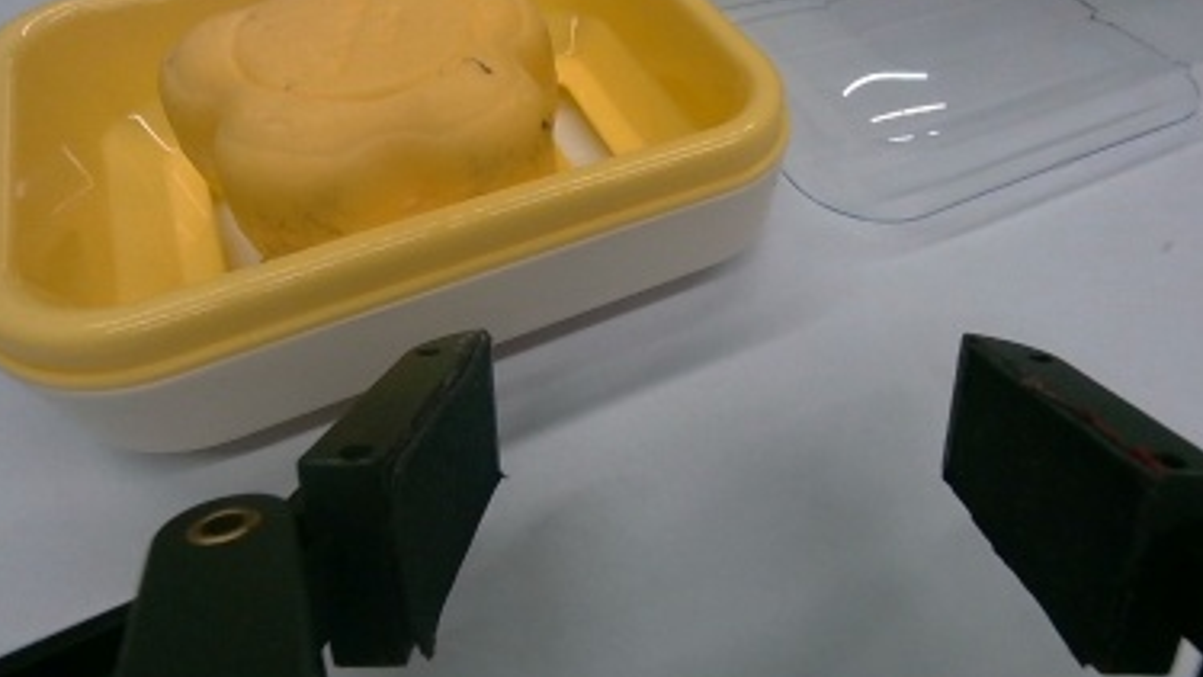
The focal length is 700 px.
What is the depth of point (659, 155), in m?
0.111
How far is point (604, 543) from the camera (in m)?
0.111
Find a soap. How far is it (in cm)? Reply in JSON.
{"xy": [357, 94], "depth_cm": 10.3}
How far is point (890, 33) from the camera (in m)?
0.202
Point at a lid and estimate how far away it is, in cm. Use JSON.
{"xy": [976, 65], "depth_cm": 19.5}
